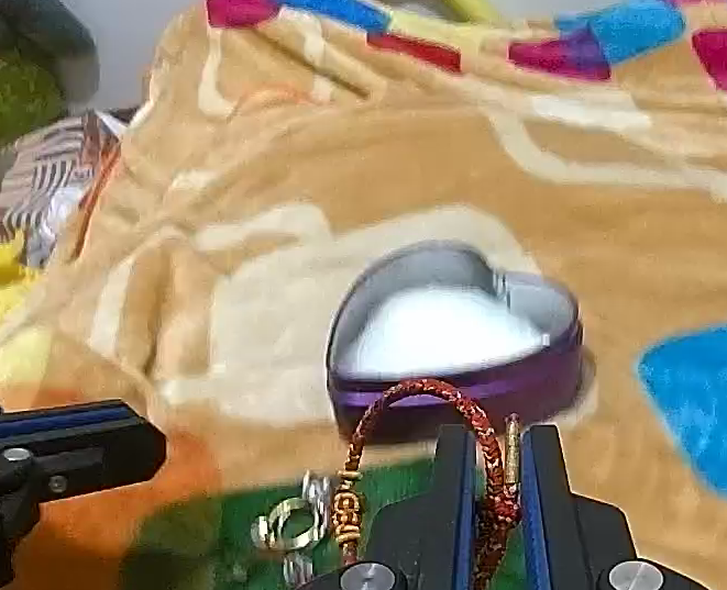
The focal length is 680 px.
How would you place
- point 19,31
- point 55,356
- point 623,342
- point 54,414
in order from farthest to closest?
point 19,31 > point 55,356 > point 623,342 > point 54,414

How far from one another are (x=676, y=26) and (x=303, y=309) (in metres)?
0.559

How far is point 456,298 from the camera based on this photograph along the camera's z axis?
302 millimetres

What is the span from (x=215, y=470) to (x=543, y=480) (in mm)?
192

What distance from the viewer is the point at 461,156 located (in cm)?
39.6

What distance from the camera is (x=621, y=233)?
33.3 centimetres

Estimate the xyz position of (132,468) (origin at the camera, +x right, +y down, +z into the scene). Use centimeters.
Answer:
(-6.7, 4.9, 18.3)

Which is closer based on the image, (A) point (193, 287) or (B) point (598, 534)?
(B) point (598, 534)

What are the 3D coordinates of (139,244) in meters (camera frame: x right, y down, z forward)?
(-0.149, -0.032, 0.432)

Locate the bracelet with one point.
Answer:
(414, 407)

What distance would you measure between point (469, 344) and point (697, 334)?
0.323 feet

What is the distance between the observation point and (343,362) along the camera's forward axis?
0.262 metres

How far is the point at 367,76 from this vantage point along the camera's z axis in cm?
65.7

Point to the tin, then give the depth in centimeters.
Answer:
(458, 341), 27.4 centimeters

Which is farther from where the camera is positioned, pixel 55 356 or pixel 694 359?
pixel 55 356

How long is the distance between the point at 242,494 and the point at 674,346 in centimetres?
18.5

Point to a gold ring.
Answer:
[287, 522]

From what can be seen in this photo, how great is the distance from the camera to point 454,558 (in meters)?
0.085

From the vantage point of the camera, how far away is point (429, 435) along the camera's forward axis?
250 millimetres

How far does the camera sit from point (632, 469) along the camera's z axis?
217mm
